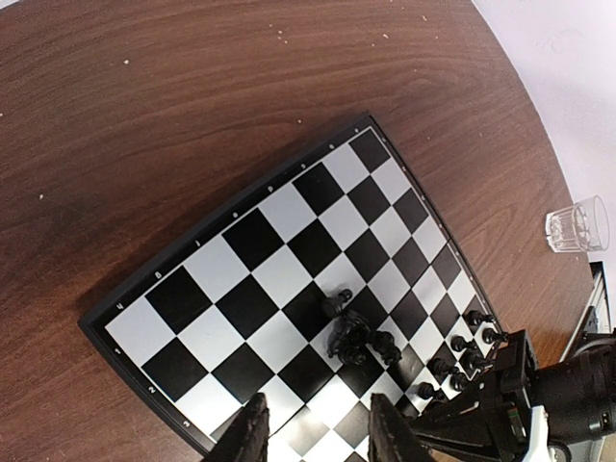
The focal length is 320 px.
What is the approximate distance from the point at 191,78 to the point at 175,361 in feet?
0.683

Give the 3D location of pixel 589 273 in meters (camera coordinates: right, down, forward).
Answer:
(0.555, 0.068, 0.498)

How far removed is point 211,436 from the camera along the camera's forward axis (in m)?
0.179

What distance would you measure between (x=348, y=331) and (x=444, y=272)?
0.383 ft

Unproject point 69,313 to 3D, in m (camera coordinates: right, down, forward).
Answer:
(-0.162, 0.048, 0.167)

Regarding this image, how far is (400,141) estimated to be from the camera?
303mm

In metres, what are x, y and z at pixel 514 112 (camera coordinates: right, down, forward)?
(0.320, -0.208, 0.432)

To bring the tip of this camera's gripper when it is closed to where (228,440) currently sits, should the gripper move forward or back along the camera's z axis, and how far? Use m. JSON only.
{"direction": "back", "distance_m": 0.028}

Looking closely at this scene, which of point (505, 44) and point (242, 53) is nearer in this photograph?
point (242, 53)

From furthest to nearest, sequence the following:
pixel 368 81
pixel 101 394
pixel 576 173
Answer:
pixel 576 173 → pixel 368 81 → pixel 101 394

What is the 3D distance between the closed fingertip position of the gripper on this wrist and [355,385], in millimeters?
149

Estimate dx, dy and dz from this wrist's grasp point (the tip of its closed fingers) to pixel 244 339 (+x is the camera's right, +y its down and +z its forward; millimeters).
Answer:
(-48, 11, 106)

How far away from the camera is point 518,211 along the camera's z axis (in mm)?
384

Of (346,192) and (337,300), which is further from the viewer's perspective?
(346,192)

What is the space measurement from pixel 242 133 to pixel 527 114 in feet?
1.635

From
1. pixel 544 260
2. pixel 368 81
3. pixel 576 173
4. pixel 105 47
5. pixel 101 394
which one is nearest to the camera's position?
pixel 101 394

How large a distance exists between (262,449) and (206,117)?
222mm

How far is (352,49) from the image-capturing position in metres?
0.298

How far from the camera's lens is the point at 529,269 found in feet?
1.248

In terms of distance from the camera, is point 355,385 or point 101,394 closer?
point 101,394

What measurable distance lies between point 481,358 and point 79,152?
0.395 m

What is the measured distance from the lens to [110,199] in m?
0.188

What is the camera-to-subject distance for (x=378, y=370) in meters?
0.238

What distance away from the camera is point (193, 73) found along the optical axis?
22.4 cm

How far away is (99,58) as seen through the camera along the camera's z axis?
0.191m

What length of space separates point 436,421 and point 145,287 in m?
0.218

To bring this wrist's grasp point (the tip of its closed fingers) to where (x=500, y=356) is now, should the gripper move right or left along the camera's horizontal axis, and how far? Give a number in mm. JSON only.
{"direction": "right", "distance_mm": 114}
